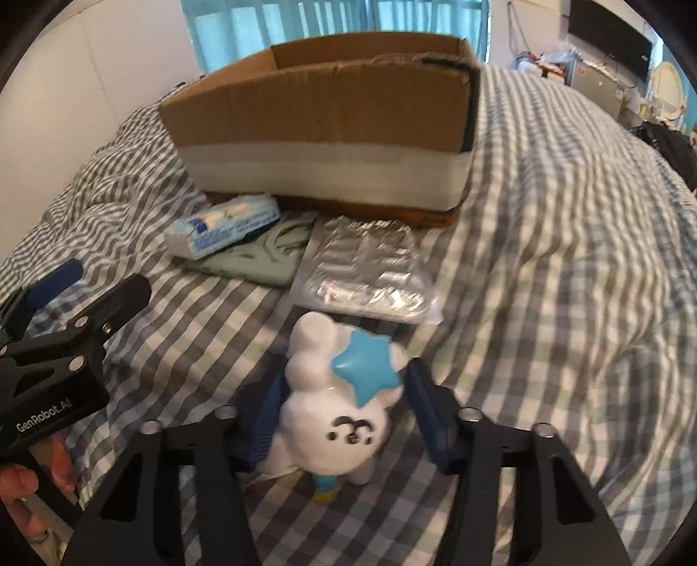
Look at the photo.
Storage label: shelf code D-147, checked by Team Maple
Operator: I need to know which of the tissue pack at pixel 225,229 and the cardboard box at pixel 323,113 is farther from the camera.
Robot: tissue pack
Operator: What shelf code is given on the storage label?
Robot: Shelf code D-147
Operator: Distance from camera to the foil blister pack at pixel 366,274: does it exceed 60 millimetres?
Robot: Yes
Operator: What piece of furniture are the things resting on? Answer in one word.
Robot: Bed
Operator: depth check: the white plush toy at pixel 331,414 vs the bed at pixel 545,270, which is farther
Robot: bed
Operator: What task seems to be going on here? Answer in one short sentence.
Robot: The gripper seems to be picking up a small white toy.
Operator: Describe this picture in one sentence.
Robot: A black gripper reaches toward a white toy with a blue star on a checked bed cover, with a silvery pack, a small blue and white packet, a grey-green item and an open cardboard box behind it.
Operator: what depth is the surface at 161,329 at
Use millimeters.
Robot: 133
